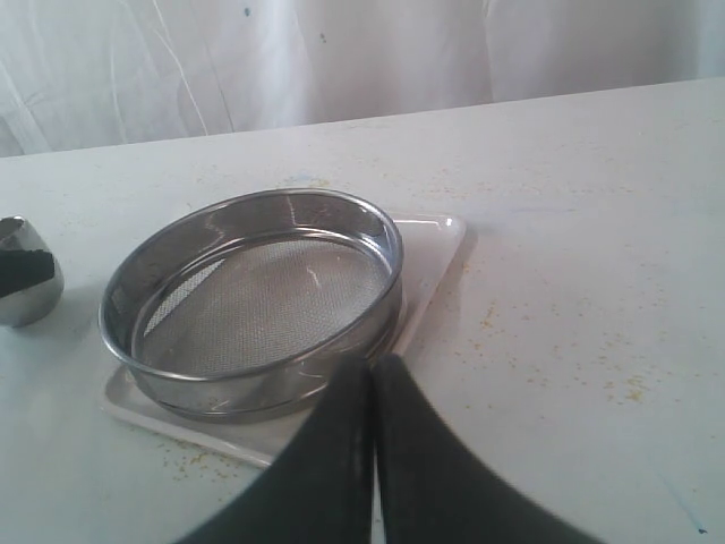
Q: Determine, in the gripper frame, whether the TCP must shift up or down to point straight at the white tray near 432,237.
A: down
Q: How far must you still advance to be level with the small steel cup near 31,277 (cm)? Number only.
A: 30
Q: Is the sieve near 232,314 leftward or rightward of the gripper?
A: left
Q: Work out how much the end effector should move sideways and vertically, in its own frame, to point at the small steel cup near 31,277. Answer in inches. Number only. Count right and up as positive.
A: (-10, -4)
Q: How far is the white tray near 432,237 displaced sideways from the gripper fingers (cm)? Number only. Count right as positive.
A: +6
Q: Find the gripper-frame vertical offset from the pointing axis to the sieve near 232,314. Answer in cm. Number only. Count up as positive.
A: -12
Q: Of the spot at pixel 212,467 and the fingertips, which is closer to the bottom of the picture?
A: The spot at pixel 212,467.
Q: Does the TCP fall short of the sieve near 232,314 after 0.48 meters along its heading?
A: No.
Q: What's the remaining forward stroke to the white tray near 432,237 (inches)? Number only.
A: 13
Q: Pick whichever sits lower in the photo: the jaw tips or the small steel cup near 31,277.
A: The jaw tips.
